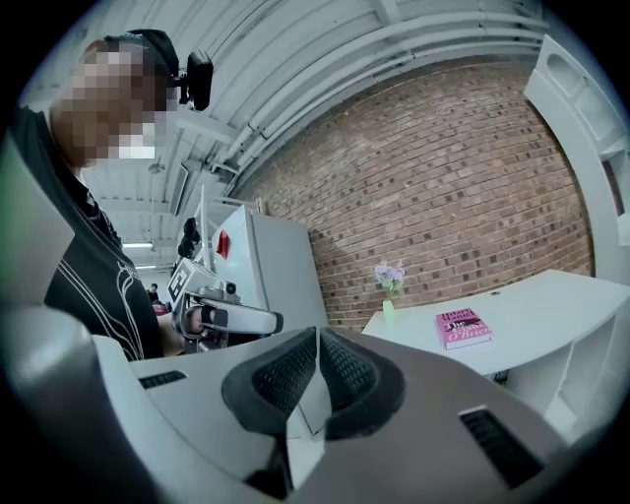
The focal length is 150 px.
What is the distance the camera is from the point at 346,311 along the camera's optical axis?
3.692ft

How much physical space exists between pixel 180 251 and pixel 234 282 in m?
1.366

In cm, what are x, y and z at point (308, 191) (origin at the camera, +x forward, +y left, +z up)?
(130.4, 8.2, 55.7)

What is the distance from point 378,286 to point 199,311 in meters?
1.031

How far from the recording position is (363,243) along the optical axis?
1.046m

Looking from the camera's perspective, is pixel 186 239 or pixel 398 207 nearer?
pixel 398 207

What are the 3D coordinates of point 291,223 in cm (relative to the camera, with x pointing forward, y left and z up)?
(108.5, 19.1, 21.0)

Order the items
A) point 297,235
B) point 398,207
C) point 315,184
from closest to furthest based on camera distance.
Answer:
point 398,207
point 297,235
point 315,184

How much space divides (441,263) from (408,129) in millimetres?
986

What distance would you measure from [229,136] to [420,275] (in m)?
2.285

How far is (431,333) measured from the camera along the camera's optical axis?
500 mm

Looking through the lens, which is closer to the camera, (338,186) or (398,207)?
(398,207)

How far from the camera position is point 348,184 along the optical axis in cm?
109.3

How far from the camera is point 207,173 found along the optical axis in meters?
1.575

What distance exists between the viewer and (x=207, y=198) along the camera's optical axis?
3.587ft

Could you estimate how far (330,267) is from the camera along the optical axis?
1.199 meters

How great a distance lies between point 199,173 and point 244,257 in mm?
1842

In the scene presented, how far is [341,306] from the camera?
1153 mm

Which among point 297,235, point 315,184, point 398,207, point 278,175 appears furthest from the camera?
point 278,175

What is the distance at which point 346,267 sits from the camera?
1.125 meters

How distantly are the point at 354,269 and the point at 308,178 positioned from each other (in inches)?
36.17

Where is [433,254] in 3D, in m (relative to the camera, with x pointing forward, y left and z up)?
(0.792, -0.725, -0.014)

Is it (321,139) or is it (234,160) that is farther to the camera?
(234,160)
